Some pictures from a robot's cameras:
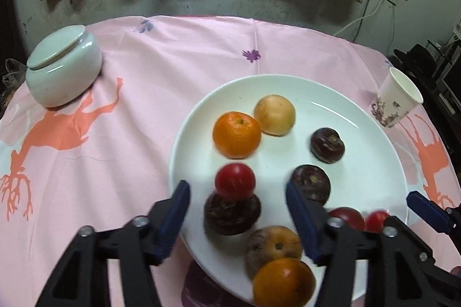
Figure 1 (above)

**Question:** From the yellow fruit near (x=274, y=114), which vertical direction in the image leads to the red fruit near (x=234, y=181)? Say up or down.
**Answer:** down

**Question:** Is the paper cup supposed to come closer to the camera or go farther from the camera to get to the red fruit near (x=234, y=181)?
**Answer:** closer

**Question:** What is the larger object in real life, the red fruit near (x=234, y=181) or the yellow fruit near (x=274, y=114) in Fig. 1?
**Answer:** yellow fruit

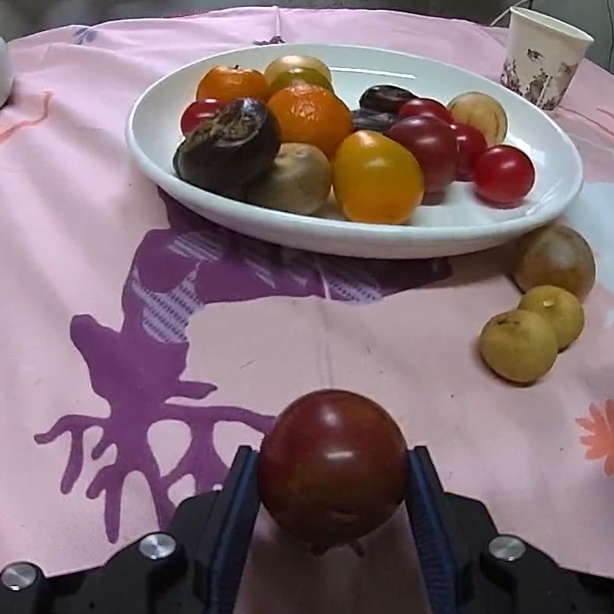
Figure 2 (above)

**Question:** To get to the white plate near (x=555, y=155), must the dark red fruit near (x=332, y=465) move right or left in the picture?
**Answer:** right

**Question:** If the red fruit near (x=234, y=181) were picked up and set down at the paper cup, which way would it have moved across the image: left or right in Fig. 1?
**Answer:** right

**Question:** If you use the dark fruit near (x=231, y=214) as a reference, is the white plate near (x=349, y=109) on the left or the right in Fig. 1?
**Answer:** right

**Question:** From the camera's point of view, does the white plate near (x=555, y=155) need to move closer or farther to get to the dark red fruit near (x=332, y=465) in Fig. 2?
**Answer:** closer

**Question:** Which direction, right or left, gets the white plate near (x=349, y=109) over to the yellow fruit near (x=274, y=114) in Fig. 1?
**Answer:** left

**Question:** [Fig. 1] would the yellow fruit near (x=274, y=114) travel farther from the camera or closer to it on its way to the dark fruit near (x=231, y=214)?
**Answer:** closer

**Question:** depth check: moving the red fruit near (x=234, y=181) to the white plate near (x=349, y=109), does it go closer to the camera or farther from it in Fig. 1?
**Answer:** farther

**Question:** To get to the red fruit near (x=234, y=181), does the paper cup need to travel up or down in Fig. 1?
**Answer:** down

